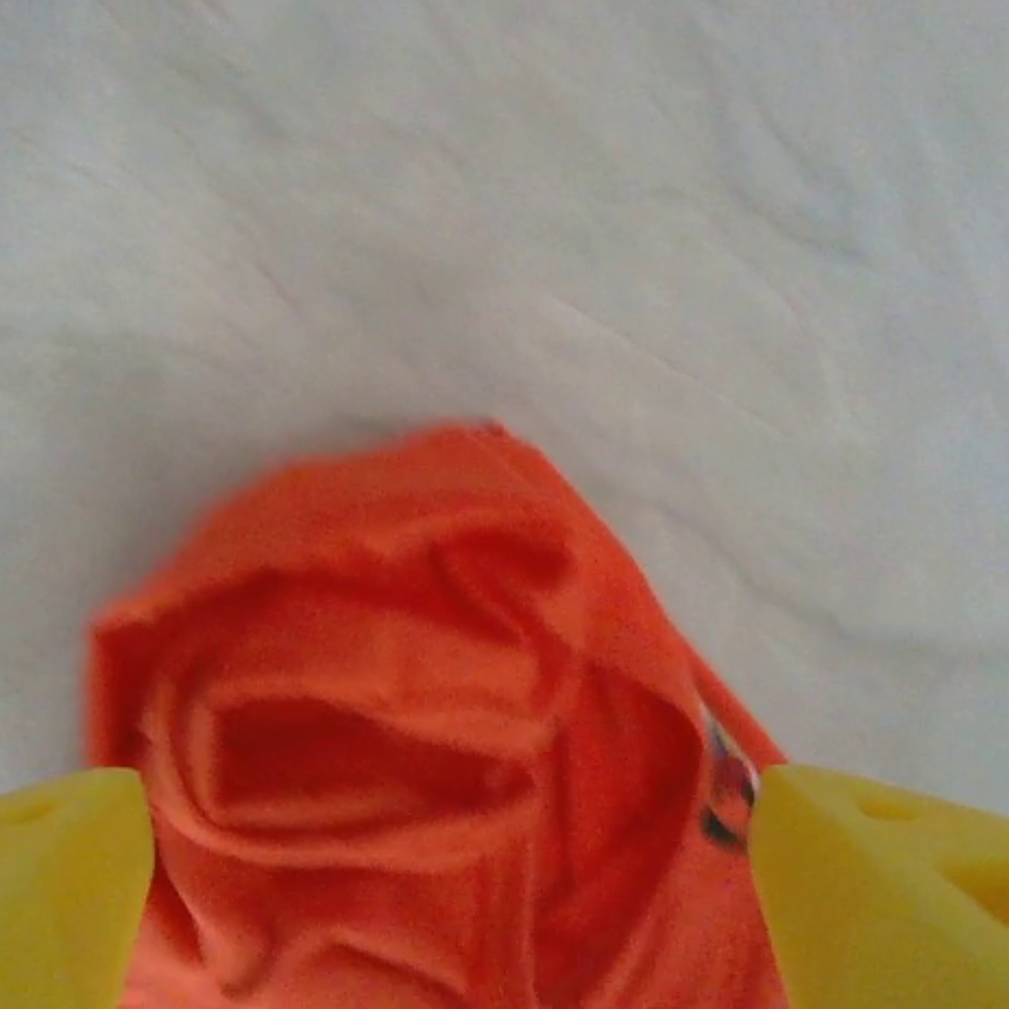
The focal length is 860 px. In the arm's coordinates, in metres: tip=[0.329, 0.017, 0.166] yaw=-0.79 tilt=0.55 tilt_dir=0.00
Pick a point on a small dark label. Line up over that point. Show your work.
Small dark label: pixel (718, 800)
Where the gripper would land: (273, 630)
Gap right in the image ≈ 0.140 m
Gap up in the image ≈ -0.073 m
Image right, in the arm's axes = (cos(yaw), sin(yaw)) = (cos(-0.79), sin(-0.79)) = (0.704, -0.710)
Image up, in the arm's axes = (-sin(yaw), cos(yaw)) = (0.710, 0.704)
Move = gap right × image right + gap up × image up = 0.140 × (0.704, -0.710) + (-0.073) × (0.710, 0.704) = (0.047, -0.151) m
Goal = tip + move = (0.329, 0.017) + (0.047, -0.151) = (0.376, -0.134) m
Distance to move = √(0.047² + (-0.151)²) = 0.158 m
Lined up already (within 0.02 m)? 0.158 ≥ 0.02, so no
